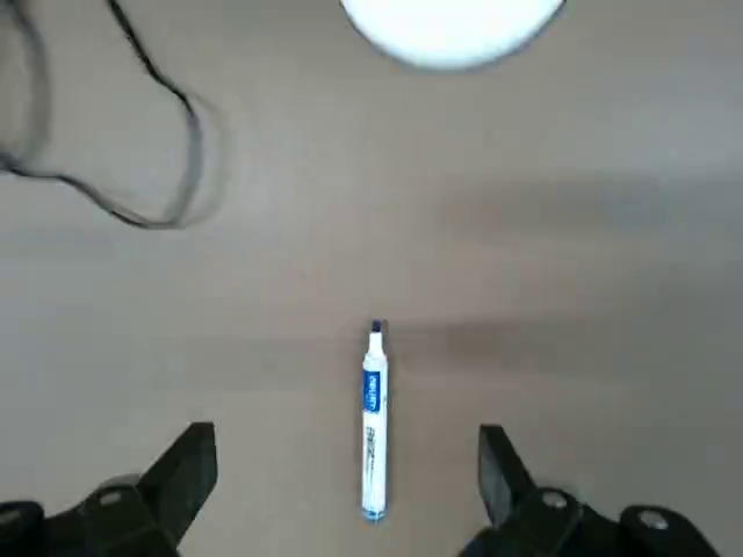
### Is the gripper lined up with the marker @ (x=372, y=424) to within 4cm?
no

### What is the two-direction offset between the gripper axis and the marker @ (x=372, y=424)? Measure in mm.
right 5, down 59

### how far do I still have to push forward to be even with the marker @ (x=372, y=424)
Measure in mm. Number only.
135

